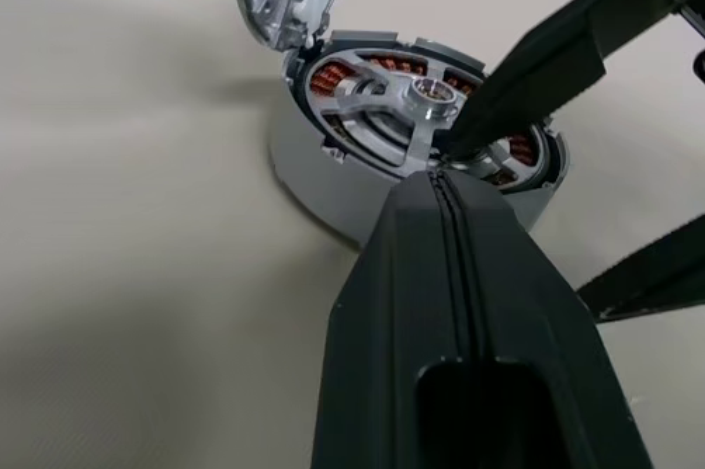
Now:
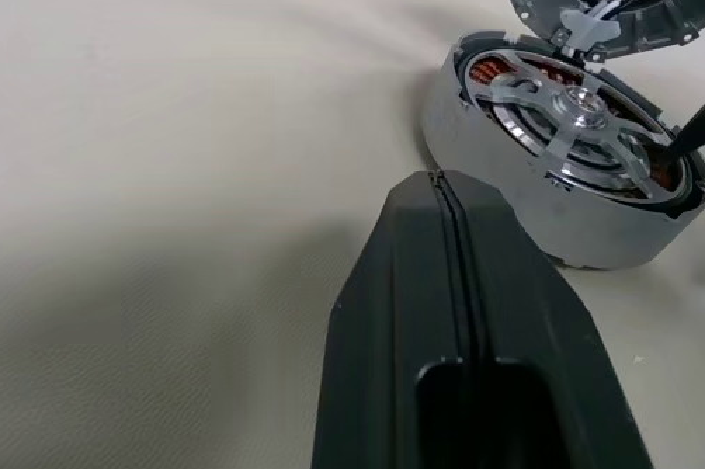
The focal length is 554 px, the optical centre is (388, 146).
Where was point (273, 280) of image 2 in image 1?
[203, 283]
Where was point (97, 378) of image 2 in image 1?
[9, 386]
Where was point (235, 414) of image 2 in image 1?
[152, 416]
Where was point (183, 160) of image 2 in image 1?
[120, 174]
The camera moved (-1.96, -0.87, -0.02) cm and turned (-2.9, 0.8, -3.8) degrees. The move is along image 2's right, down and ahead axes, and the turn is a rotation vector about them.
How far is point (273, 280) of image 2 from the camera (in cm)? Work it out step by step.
In image 1: (203, 283)
Lens distortion: small
With the camera's turn undone = (203, 283) rotated by (2.9, -0.8, 3.8) degrees = (189, 242)
Parallax in x = 189 - 273 = -84 px
Pixels from centre = 189 - 388 = -199 px
Depth = (focal length * move right - pixels from centre * move ahead) / parallax = (554 * (-1.96) - (-199) * (-0.02)) / (-84) = (-1085.84 - 3.98) / (-84) = -1089.82 / (-84) = 13.0 cm
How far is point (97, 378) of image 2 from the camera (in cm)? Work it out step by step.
In image 1: (9, 386)
Lens distortion: small
With the camera's turn undone = (9, 386) rotated by (2.9, -0.8, 3.8) degrees = (-9, 330)
Parallax in x = -9 - 97 = -106 px
Pixels from centre = -9 - 388 = -397 px
Depth = (focal length * move right - pixels from centre * move ahead) / parallax = (554 * (-1.96) - (-397) * (-0.02)) / (-106) = (-1085.84 - 7.94) / (-106) = -1093.78 / (-106) = 10.3 cm
